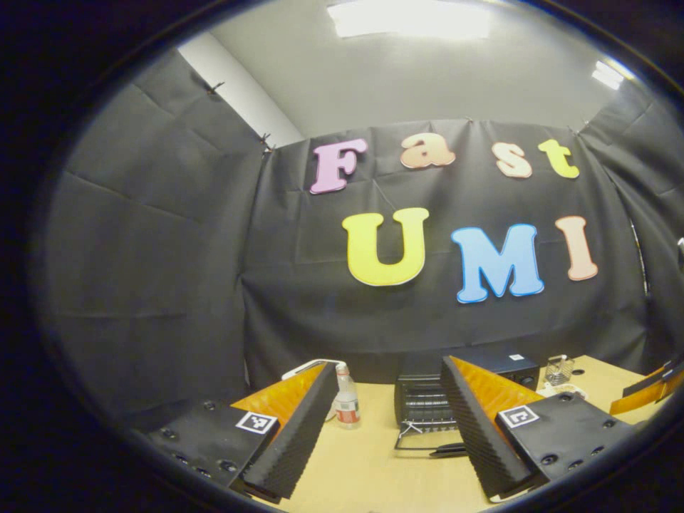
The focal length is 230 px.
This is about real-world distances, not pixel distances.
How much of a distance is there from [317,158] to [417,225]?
0.766 m

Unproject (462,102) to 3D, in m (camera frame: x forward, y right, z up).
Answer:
(1.838, 1.317, 2.123)

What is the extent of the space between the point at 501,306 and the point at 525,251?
0.896ft

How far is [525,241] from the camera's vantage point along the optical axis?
0.685 metres

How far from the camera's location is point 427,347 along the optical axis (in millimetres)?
737

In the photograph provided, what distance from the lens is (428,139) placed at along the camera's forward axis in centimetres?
98.8

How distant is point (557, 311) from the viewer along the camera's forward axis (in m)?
0.559

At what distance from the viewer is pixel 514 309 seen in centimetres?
64.4

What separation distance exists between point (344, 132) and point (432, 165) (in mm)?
644

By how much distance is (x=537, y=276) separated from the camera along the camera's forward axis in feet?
2.074

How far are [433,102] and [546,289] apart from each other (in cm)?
268.0

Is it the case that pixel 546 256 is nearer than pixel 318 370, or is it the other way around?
pixel 318 370

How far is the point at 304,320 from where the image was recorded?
0.909m

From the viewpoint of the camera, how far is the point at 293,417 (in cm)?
7.6

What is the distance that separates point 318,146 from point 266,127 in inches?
60.14

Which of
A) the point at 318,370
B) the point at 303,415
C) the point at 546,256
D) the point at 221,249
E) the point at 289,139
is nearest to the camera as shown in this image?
the point at 303,415

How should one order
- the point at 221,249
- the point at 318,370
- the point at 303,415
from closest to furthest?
the point at 303,415
the point at 318,370
the point at 221,249

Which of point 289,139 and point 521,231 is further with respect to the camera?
point 289,139

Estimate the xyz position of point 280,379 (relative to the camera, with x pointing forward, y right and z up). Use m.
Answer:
(0.901, -0.316, -0.642)

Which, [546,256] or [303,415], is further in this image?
[546,256]

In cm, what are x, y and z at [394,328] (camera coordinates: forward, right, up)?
(79.9, 18.9, -30.9)

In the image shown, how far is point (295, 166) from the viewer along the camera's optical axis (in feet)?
4.013
